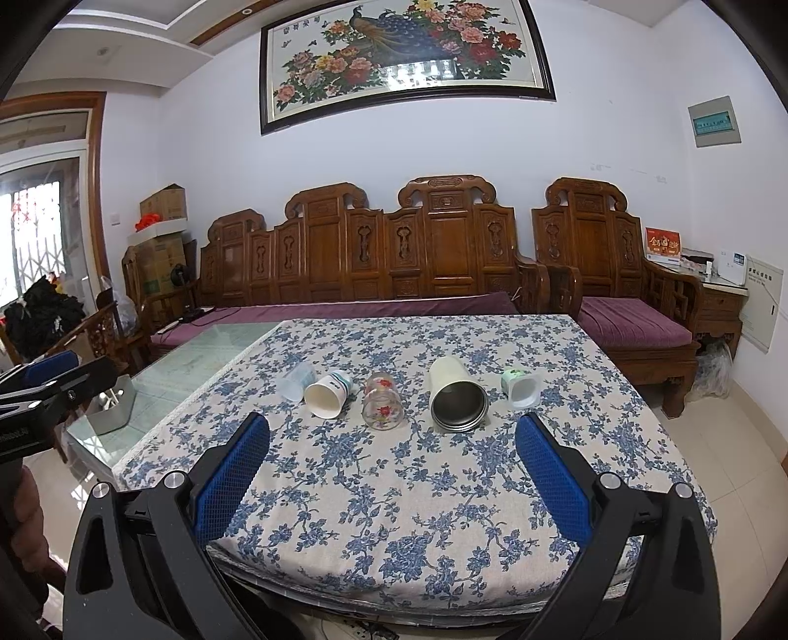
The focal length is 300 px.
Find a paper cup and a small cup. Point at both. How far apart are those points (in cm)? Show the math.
Paper cup: at (326, 396), depth ≈ 51.1 cm
Small cup: at (291, 387), depth ≈ 58.3 cm
Difference across the image ≈ 9.0 cm
Depth difference = 58.3 - 51.1 = 7.2 cm
Straight-line distance = √(difference across the image² + depth difference²) = √(9.0² + 7.2²) = 11.5 cm
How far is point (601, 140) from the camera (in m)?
1.16
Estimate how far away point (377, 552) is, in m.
0.27
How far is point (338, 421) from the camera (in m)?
0.51
